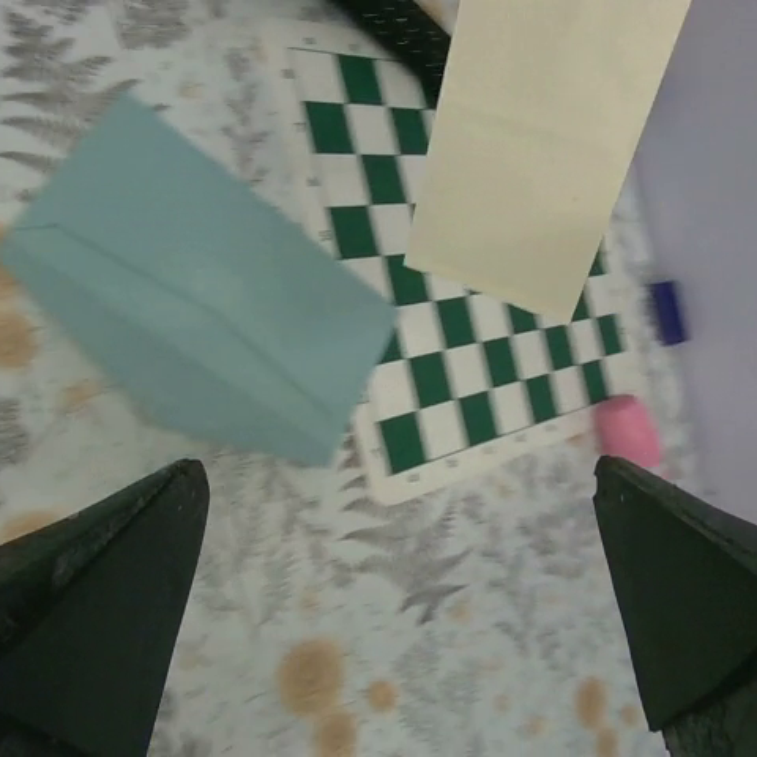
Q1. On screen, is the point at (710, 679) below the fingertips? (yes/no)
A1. yes

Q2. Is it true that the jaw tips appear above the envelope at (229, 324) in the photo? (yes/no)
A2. no

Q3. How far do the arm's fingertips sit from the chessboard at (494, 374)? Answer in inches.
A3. approximately 15.4 in

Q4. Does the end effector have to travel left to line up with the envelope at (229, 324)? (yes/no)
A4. yes

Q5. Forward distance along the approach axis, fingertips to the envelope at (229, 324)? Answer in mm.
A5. approximately 207 mm

